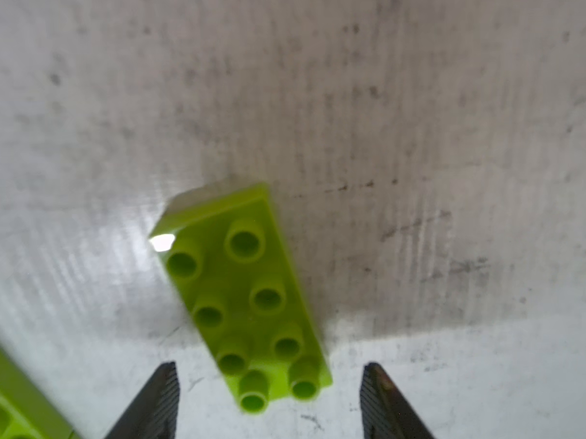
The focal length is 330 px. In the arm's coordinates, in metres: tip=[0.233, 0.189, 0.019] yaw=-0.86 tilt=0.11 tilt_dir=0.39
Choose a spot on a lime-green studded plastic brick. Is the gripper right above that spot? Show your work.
Lime-green studded plastic brick: at (219, 245)
Spot straight below the gripper: (272, 384)
Offset right in the picture ~ -0.014 m
Offset up in the picture ~ 0.042 m
Picture right, in the arm's axes = (cos(yaw), sin(yaw)) = (cos(-0.86), sin(-0.86)) = (0.652, -0.758)
Picture up, in the arm's axes = (-sin(yaw), cos(yaw)) = (0.758, 0.652)
Move = offset right * picture right + offset up * picture up = -0.014 * (0.652, -0.758) + 0.042 * (0.758, 0.652) = (0.023, 0.038) m
New position = tip + move = (0.233, 0.189) + (0.023, 0.038) = (0.256, 0.227) m
Distance to move = sqrt(0.023**2 + 0.038**2) = 0.044 m
Lined up (within 0.02 m)? 0.044 >= 0.02, so no
